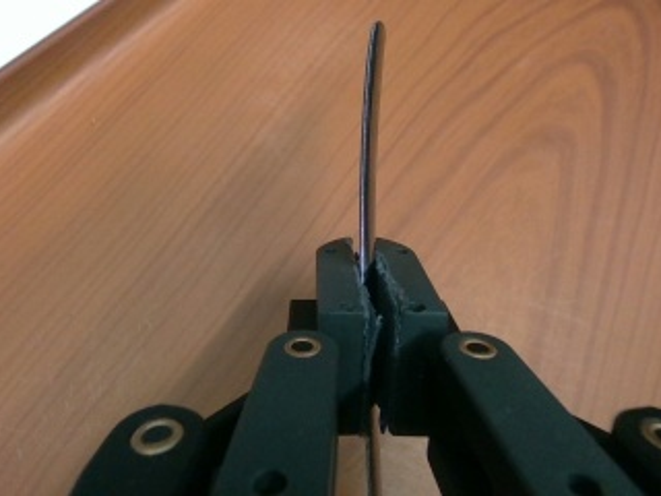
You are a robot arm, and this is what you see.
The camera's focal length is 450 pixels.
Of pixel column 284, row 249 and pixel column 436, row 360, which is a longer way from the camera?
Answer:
pixel column 284, row 249
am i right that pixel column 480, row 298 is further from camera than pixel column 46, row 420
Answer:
yes
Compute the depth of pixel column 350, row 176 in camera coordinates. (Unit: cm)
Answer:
approx. 14.0 cm
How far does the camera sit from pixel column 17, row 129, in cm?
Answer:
approx. 12.8 cm
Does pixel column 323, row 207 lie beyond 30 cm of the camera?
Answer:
no
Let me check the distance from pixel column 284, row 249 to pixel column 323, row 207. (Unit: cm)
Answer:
approx. 1.8 cm
